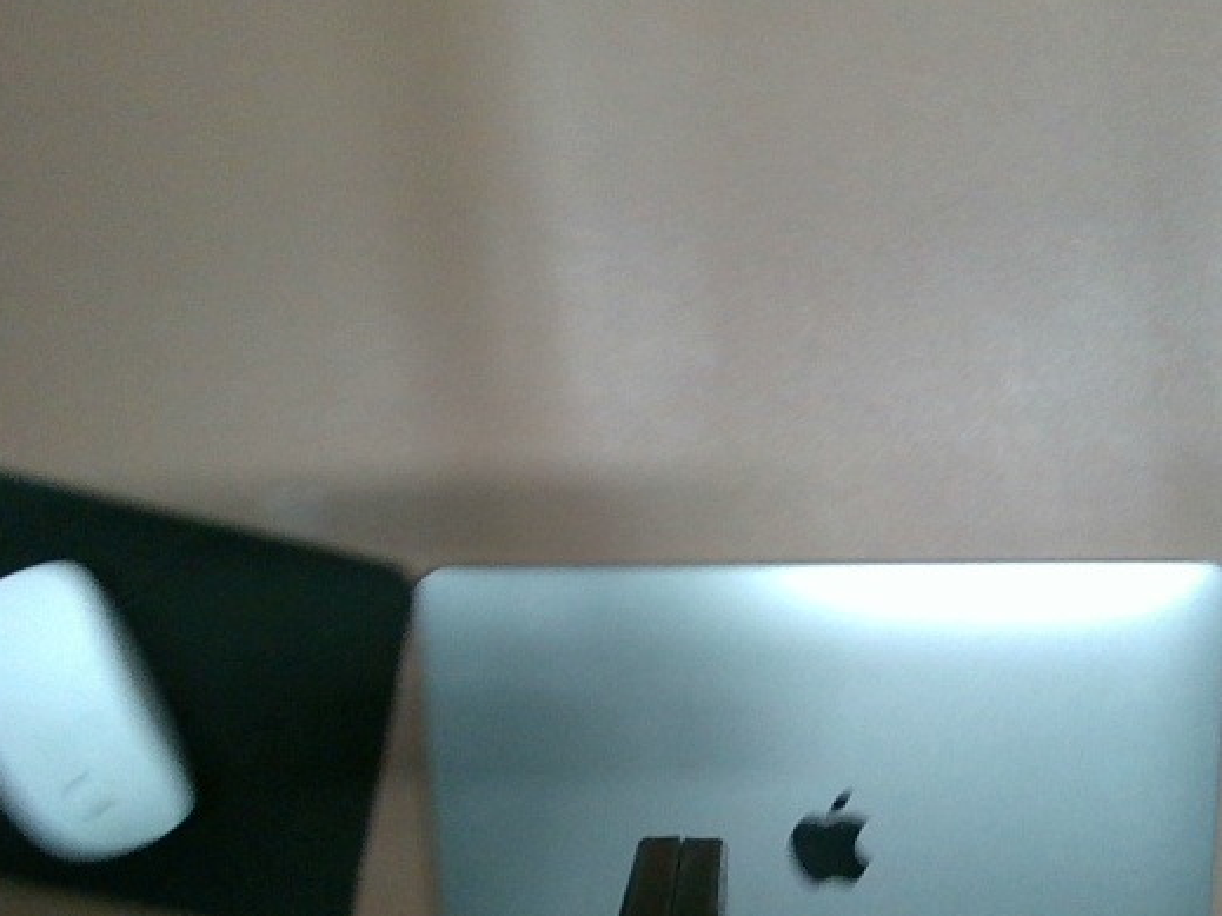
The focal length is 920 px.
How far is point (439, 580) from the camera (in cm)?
34.0
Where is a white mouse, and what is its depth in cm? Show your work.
Position in the image: (74, 714)
Endpoints: (1, 578), (120, 855)
Apparent span = √((120 - 1)² + (855 - 578)²) = 301 px
Actual span ≈ 11.2 cm
Depth = focal length · actual span / apparent span = 920 · 11.2 / 301 = 34.2 cm
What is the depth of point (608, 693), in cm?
34.6
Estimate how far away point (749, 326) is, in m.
0.332
